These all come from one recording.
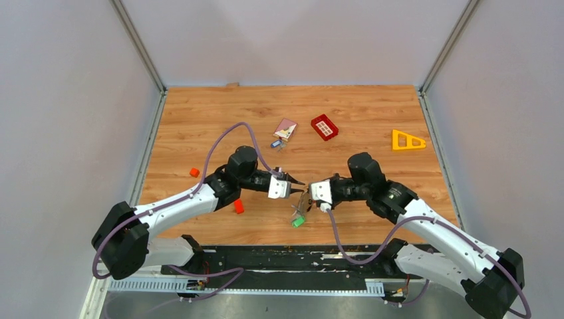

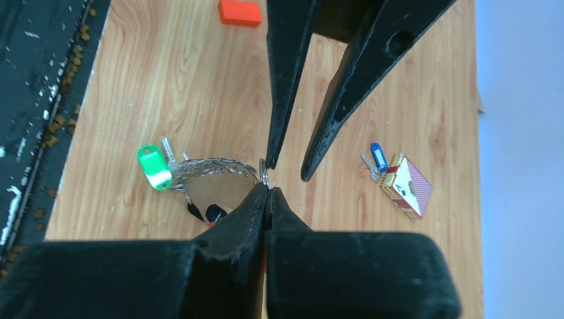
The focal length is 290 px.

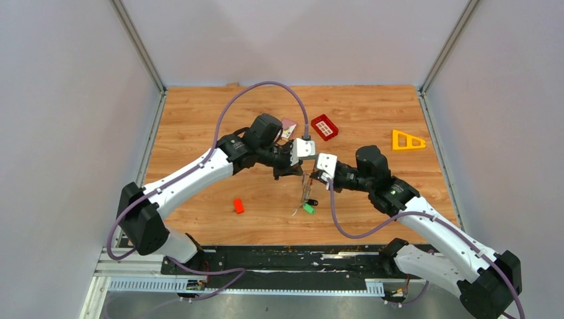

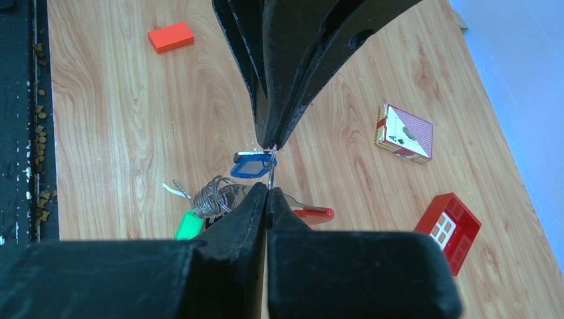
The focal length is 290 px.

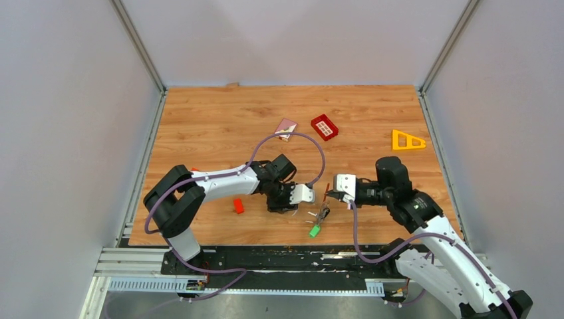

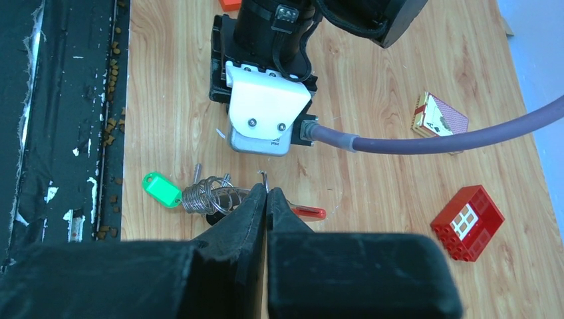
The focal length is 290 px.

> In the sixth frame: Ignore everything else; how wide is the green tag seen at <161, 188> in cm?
2.3
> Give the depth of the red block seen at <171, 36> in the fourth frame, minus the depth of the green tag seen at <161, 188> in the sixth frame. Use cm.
6.3
